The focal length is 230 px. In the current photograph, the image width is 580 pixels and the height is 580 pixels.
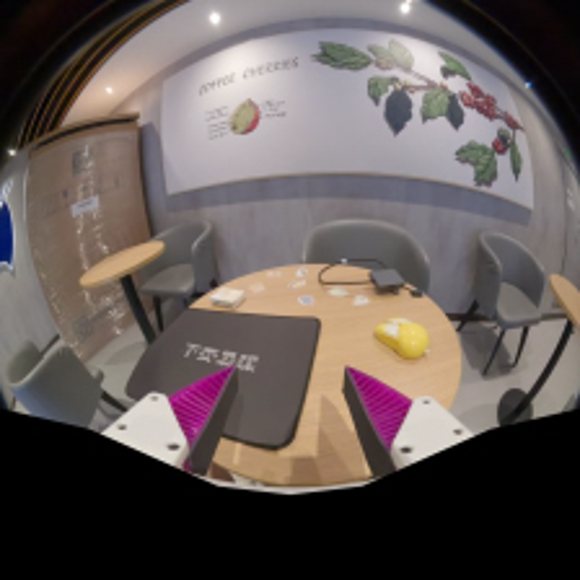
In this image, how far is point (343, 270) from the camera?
60.2 cm

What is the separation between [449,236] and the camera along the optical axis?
4.039 feet

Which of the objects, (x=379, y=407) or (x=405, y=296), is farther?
(x=405, y=296)

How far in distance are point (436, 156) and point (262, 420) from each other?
1.514m

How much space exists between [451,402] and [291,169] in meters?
1.428

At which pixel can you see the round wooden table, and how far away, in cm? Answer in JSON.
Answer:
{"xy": [332, 384], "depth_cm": 28.6}

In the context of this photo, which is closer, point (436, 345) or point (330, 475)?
point (330, 475)

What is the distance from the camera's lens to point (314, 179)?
4.317ft

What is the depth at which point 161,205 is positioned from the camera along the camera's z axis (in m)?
1.718

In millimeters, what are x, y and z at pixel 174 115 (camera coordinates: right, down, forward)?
(-915, -1377, 1187)

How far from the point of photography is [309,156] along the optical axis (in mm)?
1221

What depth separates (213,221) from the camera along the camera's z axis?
167.1 centimetres

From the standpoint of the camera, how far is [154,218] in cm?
182.0

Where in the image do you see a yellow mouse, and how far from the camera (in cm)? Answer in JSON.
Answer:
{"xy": [402, 335], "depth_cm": 30.7}

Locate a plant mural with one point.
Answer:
(389, 91)

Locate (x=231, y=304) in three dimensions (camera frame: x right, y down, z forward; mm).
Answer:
(-124, 32, 468)

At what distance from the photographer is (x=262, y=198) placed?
147.1 cm

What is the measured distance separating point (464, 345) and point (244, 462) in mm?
1650

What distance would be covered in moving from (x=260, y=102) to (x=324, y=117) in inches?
17.15

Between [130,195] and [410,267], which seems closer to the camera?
[410,267]
